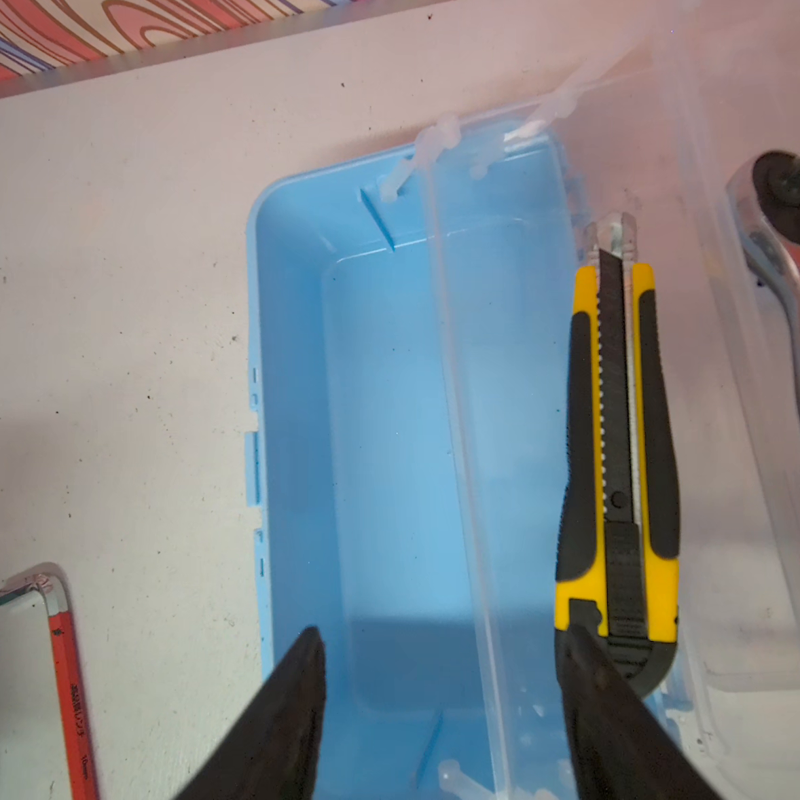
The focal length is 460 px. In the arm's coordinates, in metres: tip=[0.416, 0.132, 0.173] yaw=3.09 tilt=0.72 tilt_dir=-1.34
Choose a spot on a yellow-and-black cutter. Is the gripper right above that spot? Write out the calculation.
Yellow-and-black cutter: at (621, 444)
Spot straight below the gripper: (499, 557)
Gap right in the image ≈ 0.052 m
Gap up in the image ≈ 0.046 m
Image right, in the arm's axes = (cos(yaw), sin(yaw)) = (cos(3.09), sin(3.09)) = (-0.999, 0.052)
Image up, in the arm's axes = (-sin(yaw), cos(yaw)) = (-0.052, -0.999)
Move = gap right × image right + gap up × image up = 0.052 × (-0.999, 0.052) + 0.046 × (-0.052, -0.999) = (-0.054, -0.043) m
New position = tip + move = (0.416, 0.132) + (-0.054, -0.043) = (0.362, 0.089) m
Distance to move = √((-0.054)² + (-0.043)²) = 0.069 m
Lined up (within 0.02 m)? 0.069 ≥ 0.02, so no
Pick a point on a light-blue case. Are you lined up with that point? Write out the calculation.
Light-blue case: at (366, 408)
Spot straight below the gripper: (499, 557)
Gap right in the image ≈ -0.077 m
Gap up in the image ≈ 0.079 m
Image right, in the arm's axes = (cos(yaw), sin(yaw)) = (cos(3.09), sin(3.09)) = (-0.999, 0.052)
Image up, in the arm's axes = (-sin(yaw), cos(yaw)) = (-0.052, -0.999)
Move = gap right × image right + gap up × image up = -0.077 × (-0.999, 0.052) + 0.079 × (-0.052, -0.999) = (0.073, -0.083) m
New position = tip + move = (0.416, 0.132) + (0.073, -0.083) = (0.489, 0.049) m
Distance to move = √(0.073² + (-0.083)²) = 0.111 m
Lined up (within 0.02 m)? 0.111 ≥ 0.02, so no
